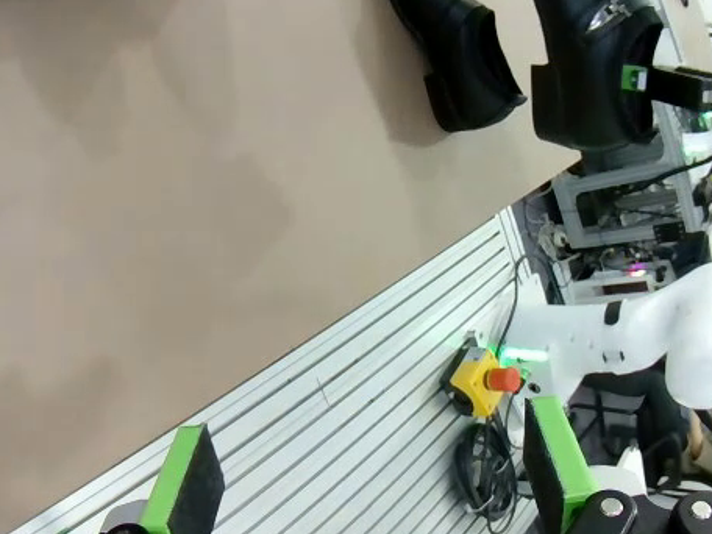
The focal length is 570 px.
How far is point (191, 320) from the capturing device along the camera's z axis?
16.52 inches

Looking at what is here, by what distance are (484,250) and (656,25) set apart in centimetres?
57.9

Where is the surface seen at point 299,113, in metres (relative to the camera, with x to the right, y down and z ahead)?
(-0.053, -0.142, 0.512)

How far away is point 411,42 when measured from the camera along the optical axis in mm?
637

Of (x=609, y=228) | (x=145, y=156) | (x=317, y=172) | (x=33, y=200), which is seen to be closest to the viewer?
(x=33, y=200)

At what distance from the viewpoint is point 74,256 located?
360mm

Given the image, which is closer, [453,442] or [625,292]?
[453,442]

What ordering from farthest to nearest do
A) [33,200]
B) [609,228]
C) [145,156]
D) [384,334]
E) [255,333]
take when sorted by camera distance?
[609,228] → [384,334] → [255,333] → [145,156] → [33,200]

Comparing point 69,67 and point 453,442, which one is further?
point 453,442

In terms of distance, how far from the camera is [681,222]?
244.0cm

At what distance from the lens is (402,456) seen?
76.6 centimetres

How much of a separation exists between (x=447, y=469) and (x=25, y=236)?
69.4cm

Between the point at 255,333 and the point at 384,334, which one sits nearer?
the point at 255,333

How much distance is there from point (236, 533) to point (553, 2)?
0.60 m

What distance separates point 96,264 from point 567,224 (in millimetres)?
2707

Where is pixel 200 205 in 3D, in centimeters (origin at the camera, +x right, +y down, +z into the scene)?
(-12.2, -4.8, 43.5)

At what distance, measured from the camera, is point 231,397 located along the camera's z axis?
592mm

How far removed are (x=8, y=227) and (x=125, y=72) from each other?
14.9cm

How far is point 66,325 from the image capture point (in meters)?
0.35

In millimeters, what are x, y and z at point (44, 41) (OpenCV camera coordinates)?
(-227, -164, 348)

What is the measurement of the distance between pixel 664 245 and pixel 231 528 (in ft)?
9.02

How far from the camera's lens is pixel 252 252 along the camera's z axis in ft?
1.52

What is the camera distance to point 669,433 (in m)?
2.21
